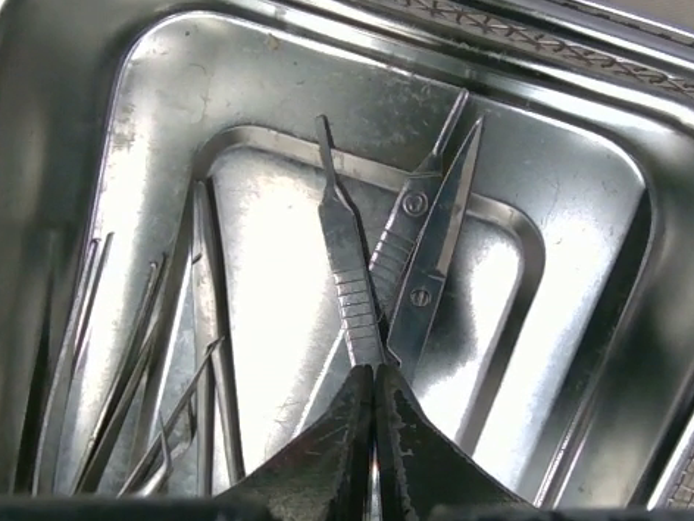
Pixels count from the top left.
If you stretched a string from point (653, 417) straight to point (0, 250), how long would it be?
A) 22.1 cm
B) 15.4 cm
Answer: B
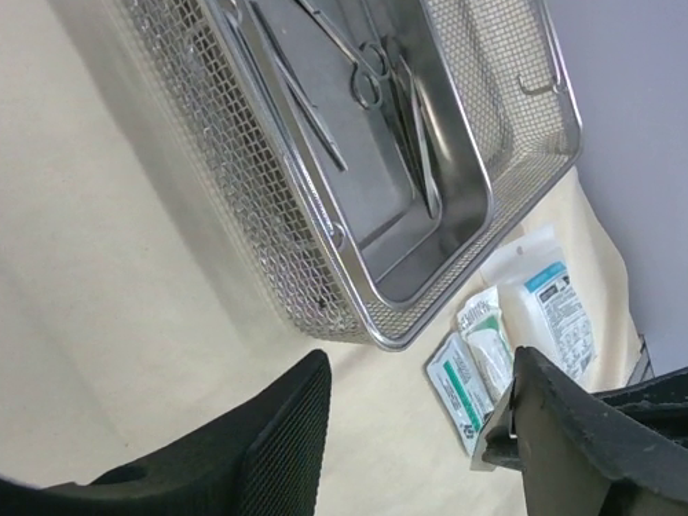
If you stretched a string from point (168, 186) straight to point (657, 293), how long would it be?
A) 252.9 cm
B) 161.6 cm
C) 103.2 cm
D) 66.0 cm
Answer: D
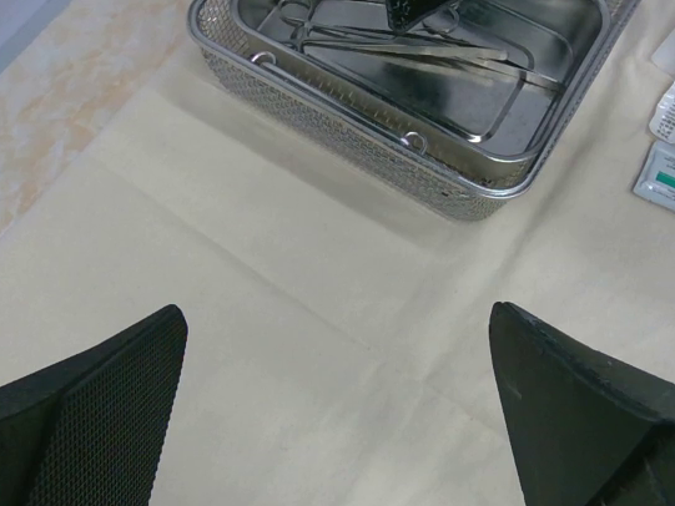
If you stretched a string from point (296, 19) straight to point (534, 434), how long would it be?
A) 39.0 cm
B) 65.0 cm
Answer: A
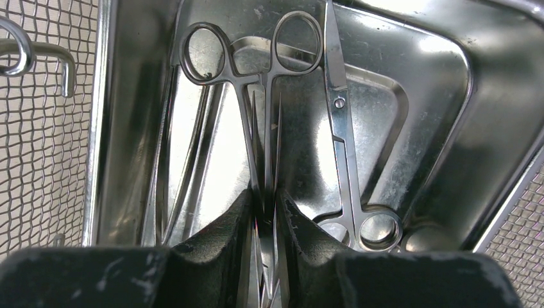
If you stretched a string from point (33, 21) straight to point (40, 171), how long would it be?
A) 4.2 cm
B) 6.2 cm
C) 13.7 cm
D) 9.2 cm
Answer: B
